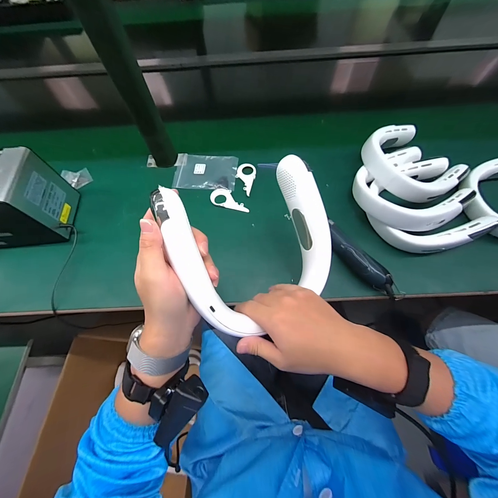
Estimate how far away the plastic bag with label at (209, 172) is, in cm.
57.2
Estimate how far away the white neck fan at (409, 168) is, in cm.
49.6
